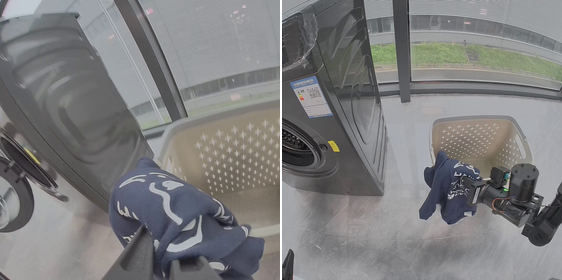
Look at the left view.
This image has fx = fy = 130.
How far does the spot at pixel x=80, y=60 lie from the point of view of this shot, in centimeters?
~40.2 centimeters

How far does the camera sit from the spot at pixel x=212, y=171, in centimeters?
~37.8 centimeters

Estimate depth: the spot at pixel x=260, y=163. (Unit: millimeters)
~299 millimeters

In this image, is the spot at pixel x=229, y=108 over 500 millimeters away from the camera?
no

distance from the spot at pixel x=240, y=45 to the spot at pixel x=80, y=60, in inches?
~32.6 inches

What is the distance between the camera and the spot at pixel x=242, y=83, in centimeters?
~66.6 centimeters

